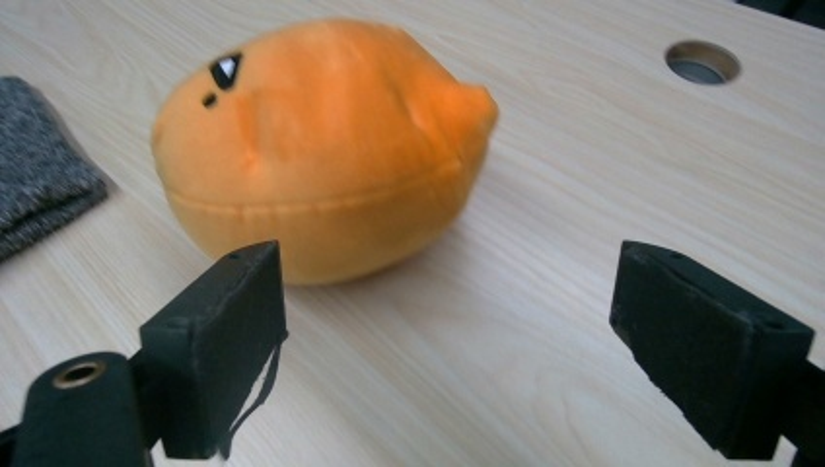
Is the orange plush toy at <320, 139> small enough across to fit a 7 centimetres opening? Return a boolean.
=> false
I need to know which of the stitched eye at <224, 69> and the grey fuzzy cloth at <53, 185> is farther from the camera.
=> the grey fuzzy cloth
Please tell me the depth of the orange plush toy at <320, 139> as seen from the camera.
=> about 14.6 centimetres
